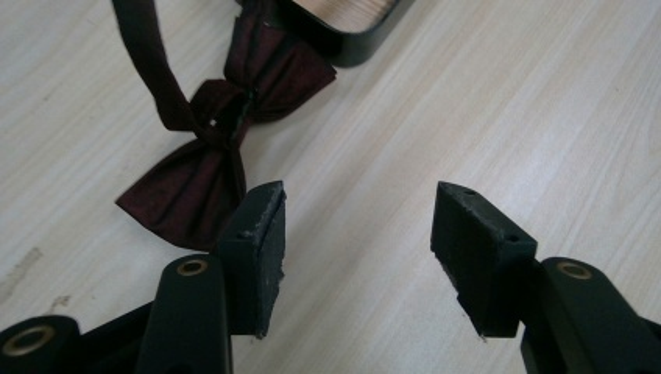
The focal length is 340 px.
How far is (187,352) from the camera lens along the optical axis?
0.049m

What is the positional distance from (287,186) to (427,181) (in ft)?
0.239

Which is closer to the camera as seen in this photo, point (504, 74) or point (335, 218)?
point (335, 218)

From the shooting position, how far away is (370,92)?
0.185m

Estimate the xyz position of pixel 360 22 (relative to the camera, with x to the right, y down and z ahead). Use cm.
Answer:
(1.7, -9.0, 18.5)

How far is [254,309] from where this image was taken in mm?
74

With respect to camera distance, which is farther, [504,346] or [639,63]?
[639,63]

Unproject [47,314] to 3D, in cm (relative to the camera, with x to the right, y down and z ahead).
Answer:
(-13.0, 5.8, 15.5)

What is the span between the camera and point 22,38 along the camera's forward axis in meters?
0.182

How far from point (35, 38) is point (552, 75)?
0.289 metres

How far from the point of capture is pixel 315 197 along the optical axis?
17.2 centimetres

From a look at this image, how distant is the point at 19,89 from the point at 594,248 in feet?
1.019

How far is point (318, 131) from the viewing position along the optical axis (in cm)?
17.9

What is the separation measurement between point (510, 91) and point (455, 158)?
2.09 inches

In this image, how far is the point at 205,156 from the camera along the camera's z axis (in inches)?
6.48

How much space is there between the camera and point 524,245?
2.73 inches

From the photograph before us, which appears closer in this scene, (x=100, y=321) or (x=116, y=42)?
(x=100, y=321)
